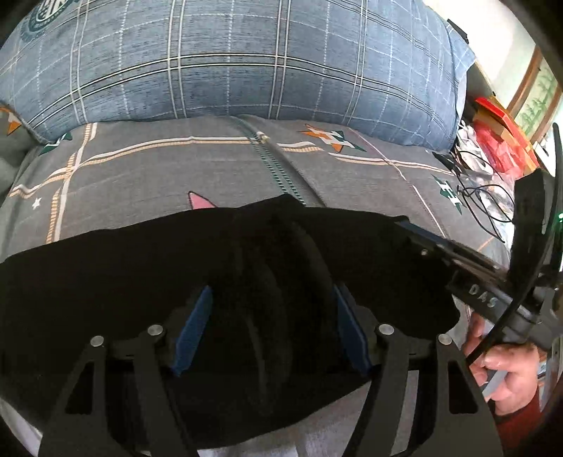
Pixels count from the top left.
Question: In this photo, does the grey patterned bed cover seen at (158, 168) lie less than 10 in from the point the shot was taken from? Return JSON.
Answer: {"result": true}

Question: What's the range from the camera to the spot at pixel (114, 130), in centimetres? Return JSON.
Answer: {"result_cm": 21.8}

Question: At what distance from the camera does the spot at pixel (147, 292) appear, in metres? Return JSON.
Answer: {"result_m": 0.103}

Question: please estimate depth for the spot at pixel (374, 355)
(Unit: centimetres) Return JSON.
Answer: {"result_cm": 6.2}

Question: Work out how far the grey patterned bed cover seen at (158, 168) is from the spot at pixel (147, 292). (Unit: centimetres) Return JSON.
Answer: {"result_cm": 13.3}

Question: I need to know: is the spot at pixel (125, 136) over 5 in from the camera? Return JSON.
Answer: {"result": true}

